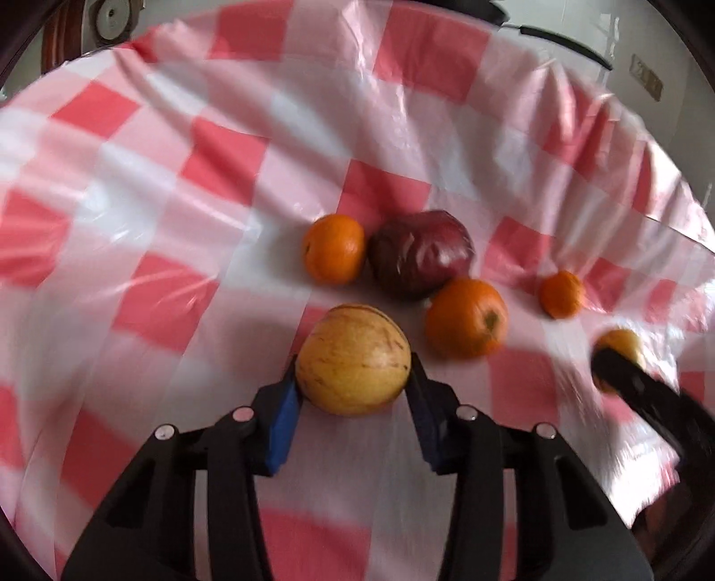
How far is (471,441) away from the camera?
0.202 ft

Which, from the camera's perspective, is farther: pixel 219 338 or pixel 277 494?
pixel 219 338

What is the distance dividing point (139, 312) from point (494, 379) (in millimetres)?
209

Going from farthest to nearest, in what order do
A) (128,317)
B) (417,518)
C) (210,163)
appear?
(210,163) → (128,317) → (417,518)

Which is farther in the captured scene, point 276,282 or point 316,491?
point 276,282

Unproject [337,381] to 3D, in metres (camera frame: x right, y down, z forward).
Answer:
(-0.006, 0.028, 0.087)

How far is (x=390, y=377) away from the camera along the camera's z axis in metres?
0.091

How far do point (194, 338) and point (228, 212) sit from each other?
0.268 ft

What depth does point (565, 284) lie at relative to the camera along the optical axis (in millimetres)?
163

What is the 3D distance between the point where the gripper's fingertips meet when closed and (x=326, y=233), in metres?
0.071

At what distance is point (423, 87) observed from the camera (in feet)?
0.393

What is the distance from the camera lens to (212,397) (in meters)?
0.114

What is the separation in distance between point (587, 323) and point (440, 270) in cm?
17.6

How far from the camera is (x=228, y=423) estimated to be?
67 millimetres

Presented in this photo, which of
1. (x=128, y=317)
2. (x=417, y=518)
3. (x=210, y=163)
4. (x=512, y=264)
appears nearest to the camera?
(x=417, y=518)

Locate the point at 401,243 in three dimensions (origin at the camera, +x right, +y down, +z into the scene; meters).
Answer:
(0.022, -0.026, 0.136)

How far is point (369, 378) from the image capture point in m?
0.087

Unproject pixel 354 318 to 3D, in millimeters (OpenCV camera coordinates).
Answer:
(-1, 9, 97)

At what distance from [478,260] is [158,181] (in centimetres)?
22.4

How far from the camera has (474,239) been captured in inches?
7.23

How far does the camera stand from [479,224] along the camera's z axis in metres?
0.176

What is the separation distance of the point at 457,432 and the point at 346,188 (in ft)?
0.499

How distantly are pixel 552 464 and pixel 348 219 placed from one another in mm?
145

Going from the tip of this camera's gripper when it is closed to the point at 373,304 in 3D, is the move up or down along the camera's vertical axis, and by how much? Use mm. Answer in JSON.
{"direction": "up", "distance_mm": 29}

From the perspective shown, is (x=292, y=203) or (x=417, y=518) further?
(x=292, y=203)

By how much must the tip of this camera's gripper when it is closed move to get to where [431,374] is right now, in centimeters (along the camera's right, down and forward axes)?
(4.0, 0.8, 0.9)

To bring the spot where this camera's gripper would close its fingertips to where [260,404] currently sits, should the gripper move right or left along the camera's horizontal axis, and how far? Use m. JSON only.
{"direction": "left", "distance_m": 0.031}
